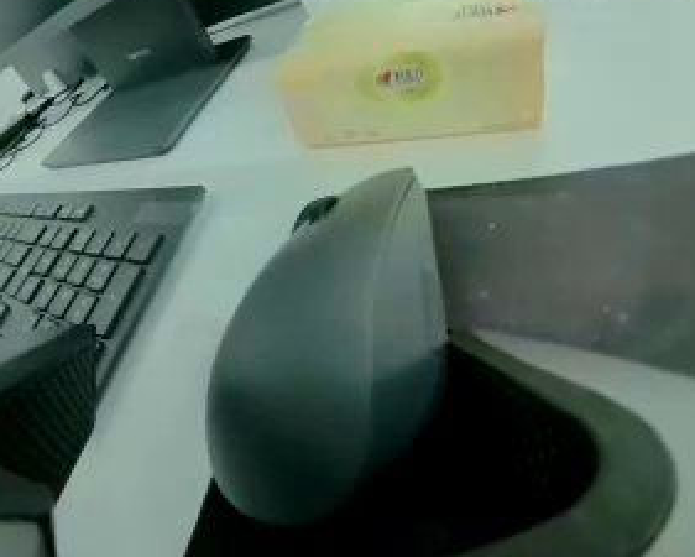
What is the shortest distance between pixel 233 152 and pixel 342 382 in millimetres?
172

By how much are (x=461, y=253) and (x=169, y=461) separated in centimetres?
12.5

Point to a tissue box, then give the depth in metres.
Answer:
(419,73), 0.141 metres

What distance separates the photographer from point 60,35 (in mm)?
392

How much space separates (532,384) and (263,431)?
0.065 m

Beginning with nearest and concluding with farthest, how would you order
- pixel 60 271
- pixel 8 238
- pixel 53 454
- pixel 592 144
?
pixel 53 454 < pixel 592 144 < pixel 60 271 < pixel 8 238

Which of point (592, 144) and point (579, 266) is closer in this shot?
point (579, 266)

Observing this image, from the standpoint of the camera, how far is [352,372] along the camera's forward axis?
0.306ft

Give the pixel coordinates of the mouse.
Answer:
(330,295)

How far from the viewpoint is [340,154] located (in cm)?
18.5

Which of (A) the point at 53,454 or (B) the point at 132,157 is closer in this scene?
(A) the point at 53,454

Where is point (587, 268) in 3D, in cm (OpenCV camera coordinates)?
(7.9, 0.1, 12.2)

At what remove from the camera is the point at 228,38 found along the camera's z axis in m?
0.340

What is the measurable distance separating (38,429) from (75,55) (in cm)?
63.8

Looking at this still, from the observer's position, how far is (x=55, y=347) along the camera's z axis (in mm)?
84

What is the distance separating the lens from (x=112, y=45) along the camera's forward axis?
0.284 metres

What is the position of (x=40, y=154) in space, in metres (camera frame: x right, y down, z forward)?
(-0.369, -0.128, 0.338)

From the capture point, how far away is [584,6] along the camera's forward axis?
195 mm

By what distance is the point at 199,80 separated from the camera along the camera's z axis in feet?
0.913
